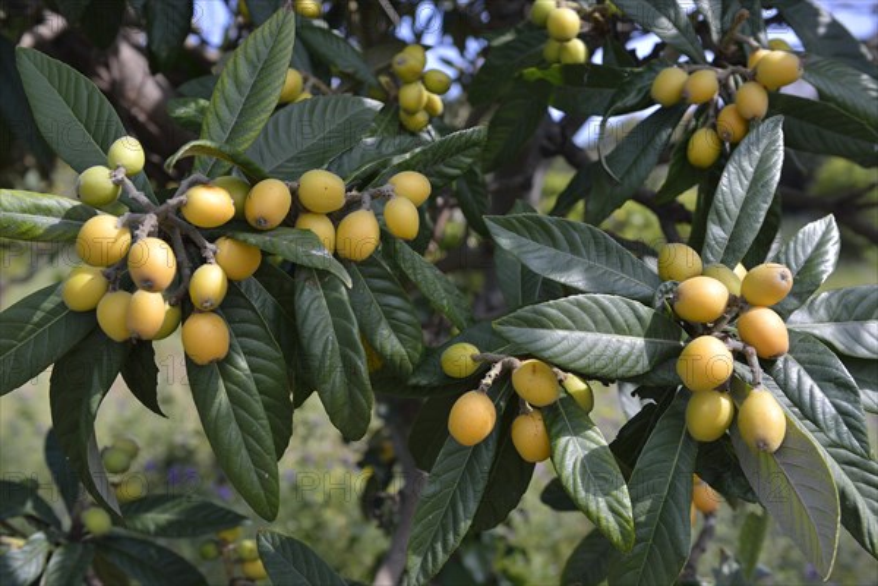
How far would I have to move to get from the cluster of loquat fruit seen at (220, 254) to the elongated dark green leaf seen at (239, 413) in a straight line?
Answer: 0.103 meters or so.
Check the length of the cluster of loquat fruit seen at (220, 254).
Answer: Approximately 0.230 meters.
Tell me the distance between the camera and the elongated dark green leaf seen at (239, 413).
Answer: About 0.850 meters from the camera.
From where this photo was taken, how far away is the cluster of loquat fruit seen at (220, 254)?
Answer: Around 0.828 meters.
